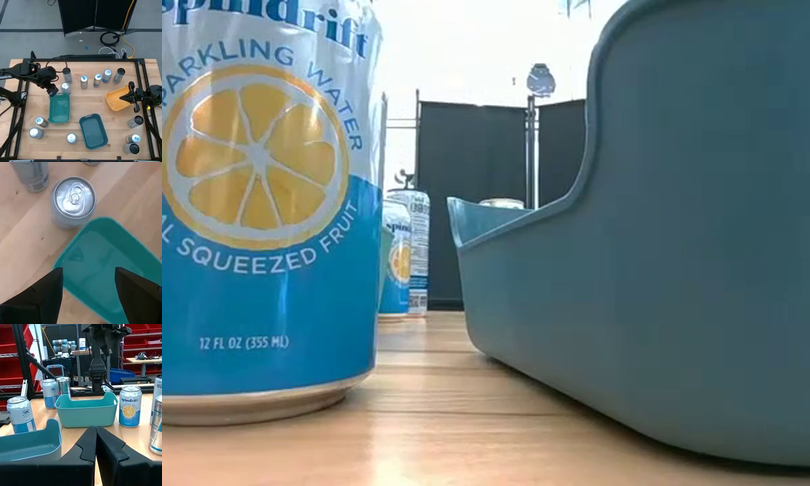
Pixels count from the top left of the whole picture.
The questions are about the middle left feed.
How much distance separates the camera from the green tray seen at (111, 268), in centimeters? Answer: 33.2 centimeters
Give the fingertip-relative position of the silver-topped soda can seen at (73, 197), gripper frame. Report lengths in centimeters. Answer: left: 1.2 centimeters, up: 5.0 centimeters, forward: 11.0 centimeters
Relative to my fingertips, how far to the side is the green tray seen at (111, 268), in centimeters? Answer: right: 7.0 centimeters
